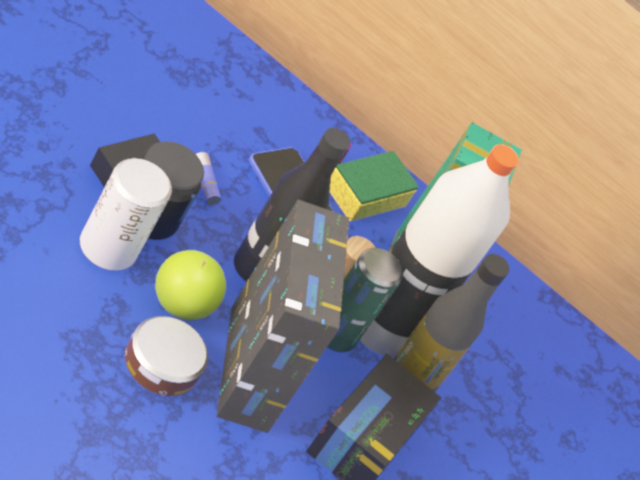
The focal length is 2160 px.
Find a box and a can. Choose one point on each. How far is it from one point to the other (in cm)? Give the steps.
Box: at (373, 422), depth ≈ 229.6 cm
Can: at (166, 356), depth ≈ 227.9 cm
Difference in the image plane ≈ 23.0 cm
Depth difference = 229.6 - 227.9 = 1.7 cm
Total distance = √(difference in the image plane² + depth difference²) = √(23.0² + 1.7²) = 23.1 cm
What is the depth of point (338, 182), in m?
2.560
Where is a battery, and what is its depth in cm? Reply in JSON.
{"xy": [209, 181], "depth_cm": 248.6}
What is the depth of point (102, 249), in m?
2.341
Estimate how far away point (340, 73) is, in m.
2.916
